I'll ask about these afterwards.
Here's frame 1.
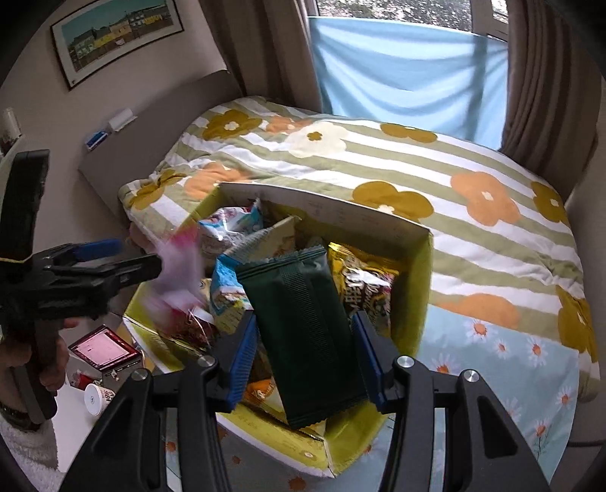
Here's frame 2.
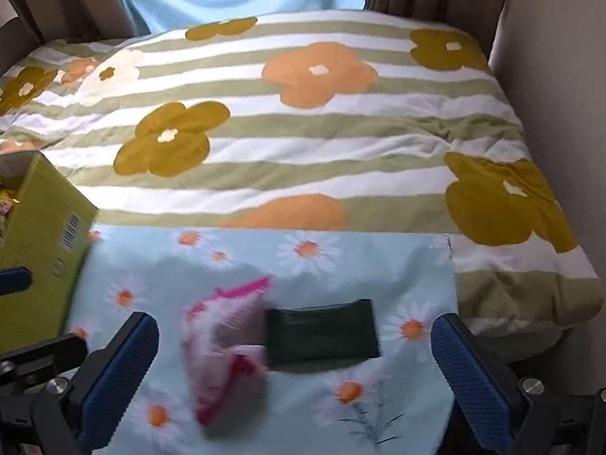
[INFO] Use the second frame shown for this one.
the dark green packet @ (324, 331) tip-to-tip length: 9.3 cm
